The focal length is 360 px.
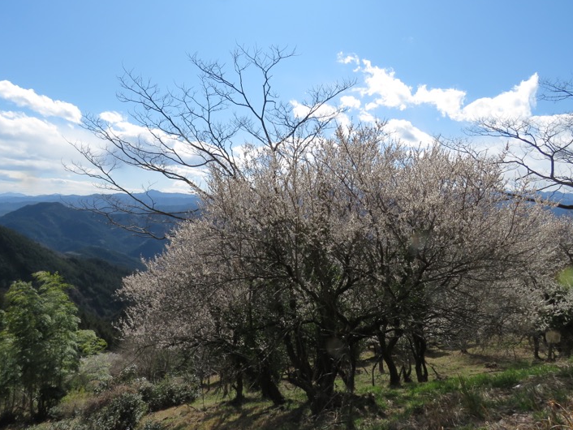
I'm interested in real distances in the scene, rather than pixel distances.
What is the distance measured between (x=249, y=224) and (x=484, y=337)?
6847 mm

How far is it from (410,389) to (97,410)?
40.5 feet

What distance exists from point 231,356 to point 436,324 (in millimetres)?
4558

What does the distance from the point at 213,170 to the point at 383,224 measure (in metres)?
3.38

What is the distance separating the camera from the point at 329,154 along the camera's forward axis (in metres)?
7.22

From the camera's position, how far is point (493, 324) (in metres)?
7.37

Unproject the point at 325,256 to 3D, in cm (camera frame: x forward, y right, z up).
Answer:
(633, 68, -73)

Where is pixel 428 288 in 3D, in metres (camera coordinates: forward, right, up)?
(6.17, 2.43, -1.26)

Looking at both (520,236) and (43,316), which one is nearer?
(520,236)

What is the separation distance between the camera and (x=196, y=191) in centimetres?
780

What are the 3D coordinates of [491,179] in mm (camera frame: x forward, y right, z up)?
(6056, 3441, 590)

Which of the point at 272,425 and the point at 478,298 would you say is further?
the point at 272,425

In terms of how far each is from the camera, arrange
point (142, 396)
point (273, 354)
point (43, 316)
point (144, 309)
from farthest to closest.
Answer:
point (43, 316) → point (142, 396) → point (144, 309) → point (273, 354)

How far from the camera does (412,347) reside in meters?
9.80

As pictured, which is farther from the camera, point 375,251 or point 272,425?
point 272,425

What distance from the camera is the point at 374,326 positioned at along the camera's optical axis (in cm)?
652

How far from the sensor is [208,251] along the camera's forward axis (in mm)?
6746

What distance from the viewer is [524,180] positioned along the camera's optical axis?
6.12 metres

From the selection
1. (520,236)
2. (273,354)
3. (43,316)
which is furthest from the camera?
(43,316)

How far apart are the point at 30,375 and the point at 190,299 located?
1836 cm

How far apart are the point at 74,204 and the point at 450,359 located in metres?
19.5

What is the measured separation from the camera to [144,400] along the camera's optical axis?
1598 cm

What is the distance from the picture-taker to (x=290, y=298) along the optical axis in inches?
279
